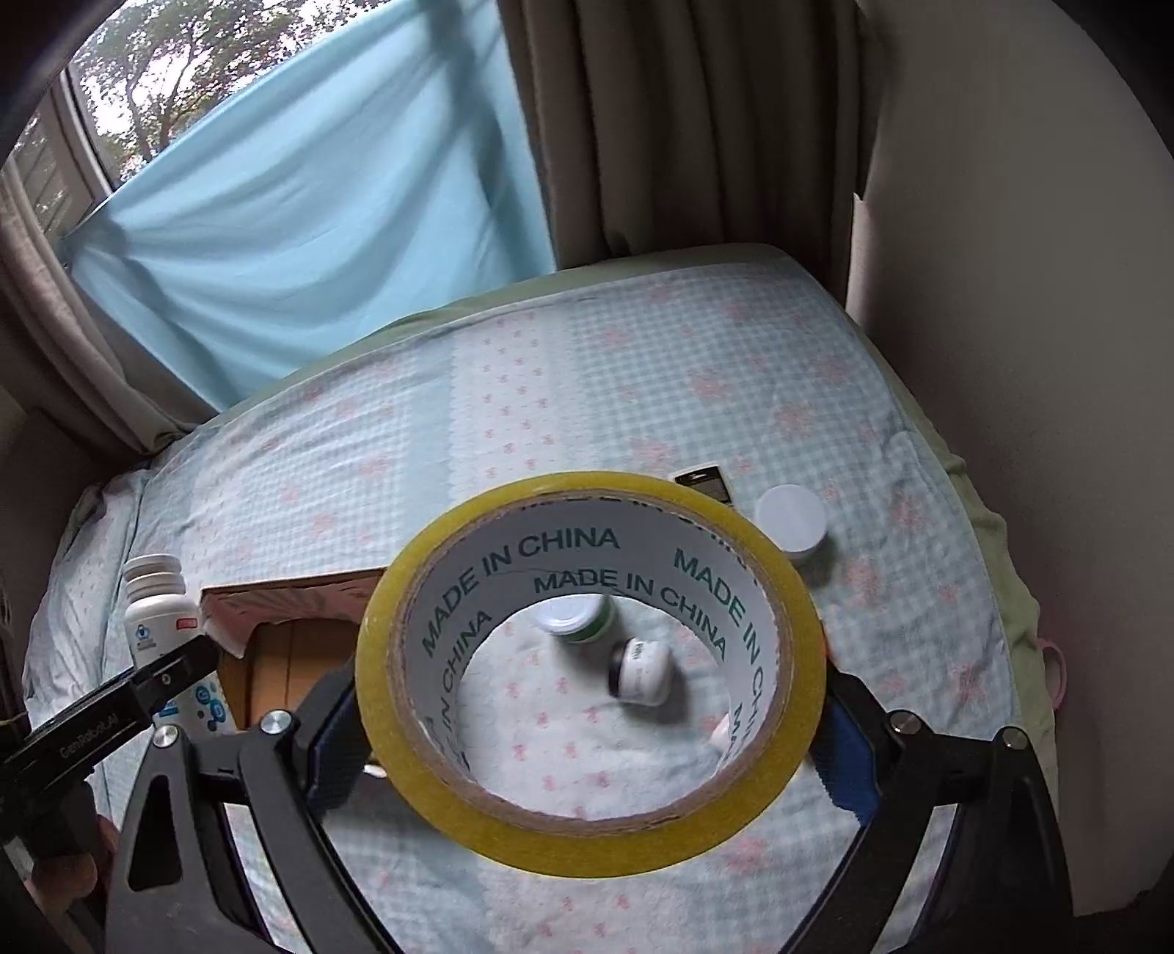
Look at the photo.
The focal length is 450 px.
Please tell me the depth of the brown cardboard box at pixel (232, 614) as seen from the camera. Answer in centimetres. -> 43.0cm.
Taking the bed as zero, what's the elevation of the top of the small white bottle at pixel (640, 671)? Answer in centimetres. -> Its top is 4.7cm up.
